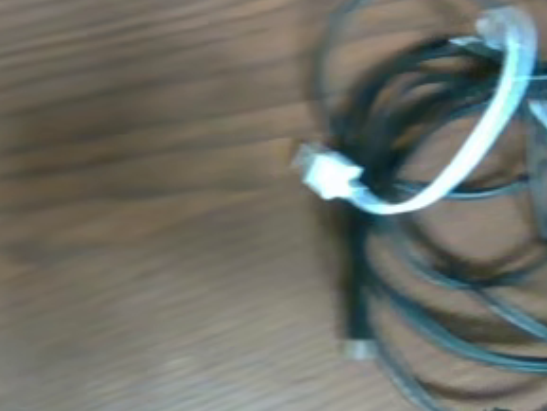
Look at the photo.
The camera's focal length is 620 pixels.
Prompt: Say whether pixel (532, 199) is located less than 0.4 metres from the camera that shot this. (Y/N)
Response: Y

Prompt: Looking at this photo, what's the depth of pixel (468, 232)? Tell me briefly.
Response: Somewhere near 0.273 metres.

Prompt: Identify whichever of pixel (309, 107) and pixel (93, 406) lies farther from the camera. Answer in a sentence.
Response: It's pixel (309, 107).

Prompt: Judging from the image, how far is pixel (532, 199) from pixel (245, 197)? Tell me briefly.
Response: Best guess: 0.129 metres.

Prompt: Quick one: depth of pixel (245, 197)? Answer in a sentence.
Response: I'd estimate 0.254 metres.

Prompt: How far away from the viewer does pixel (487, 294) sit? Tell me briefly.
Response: Looks like 0.268 metres.

